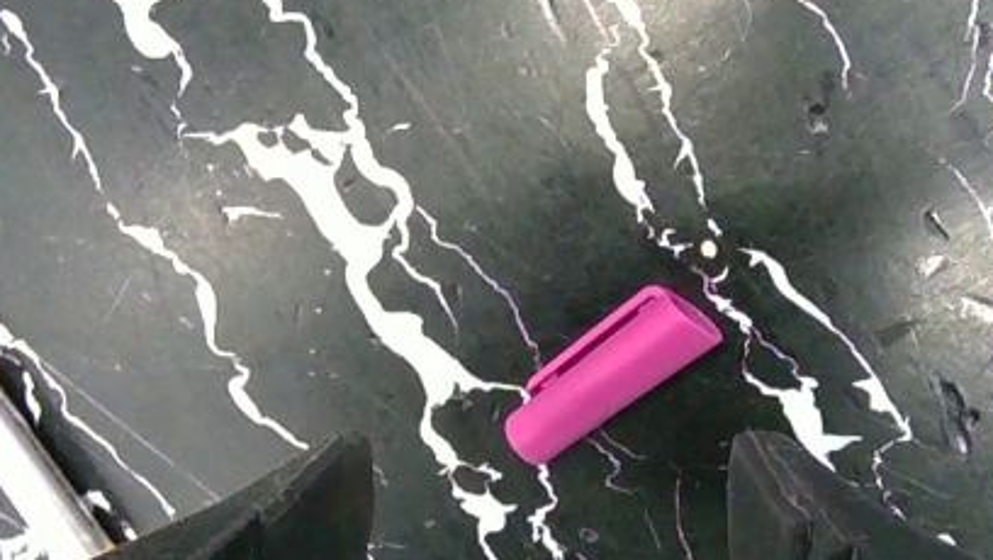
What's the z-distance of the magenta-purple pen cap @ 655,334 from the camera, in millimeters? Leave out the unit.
160
